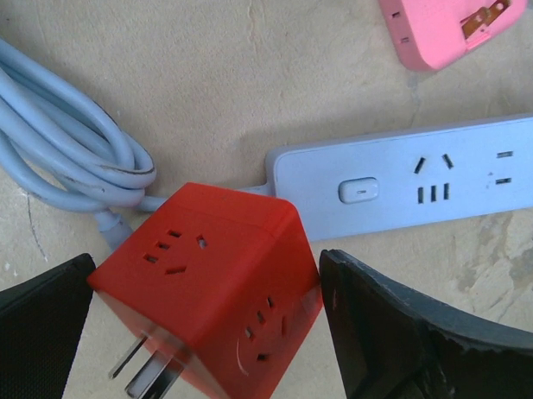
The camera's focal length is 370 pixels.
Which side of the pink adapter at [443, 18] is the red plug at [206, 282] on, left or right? Left
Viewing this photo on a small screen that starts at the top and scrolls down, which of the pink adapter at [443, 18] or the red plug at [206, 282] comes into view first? The pink adapter
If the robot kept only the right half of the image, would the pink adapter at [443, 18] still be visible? Yes
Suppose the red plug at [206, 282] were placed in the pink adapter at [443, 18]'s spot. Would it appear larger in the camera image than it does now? No
